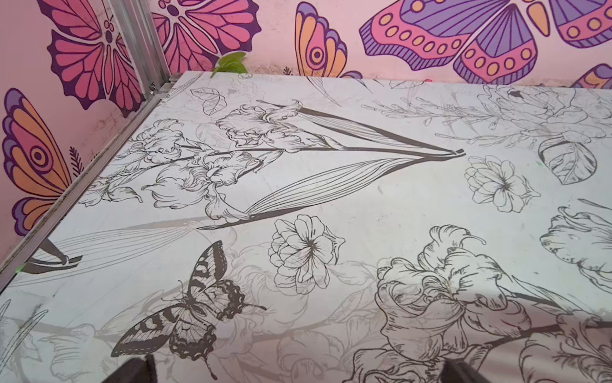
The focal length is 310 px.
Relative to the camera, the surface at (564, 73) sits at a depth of 38.7 centimeters.
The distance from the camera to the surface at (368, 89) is 37.6 centimeters.
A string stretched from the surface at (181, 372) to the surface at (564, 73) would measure 50.2 centimeters.
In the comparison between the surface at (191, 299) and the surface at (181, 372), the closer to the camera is the surface at (181, 372).
